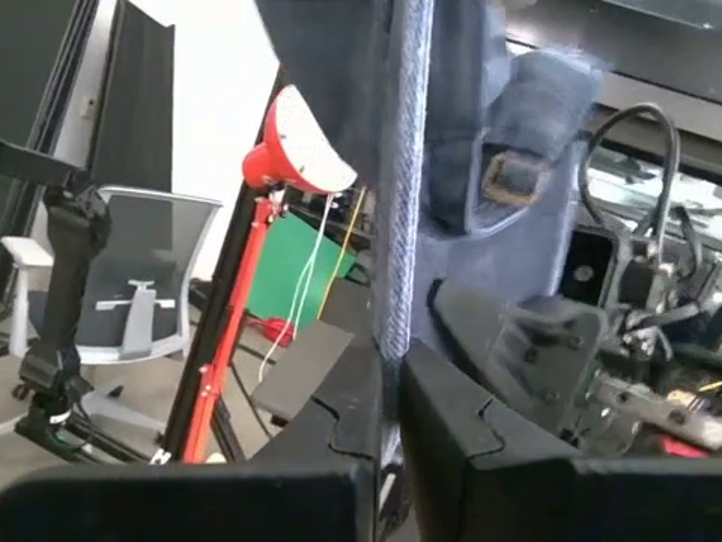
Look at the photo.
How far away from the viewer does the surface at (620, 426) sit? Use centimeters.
20.7 cm
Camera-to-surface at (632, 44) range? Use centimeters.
314.1 cm
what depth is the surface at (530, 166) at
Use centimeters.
19.0 cm
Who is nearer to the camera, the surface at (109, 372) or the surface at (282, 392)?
The surface at (282, 392)
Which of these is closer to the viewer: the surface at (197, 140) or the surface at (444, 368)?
The surface at (444, 368)
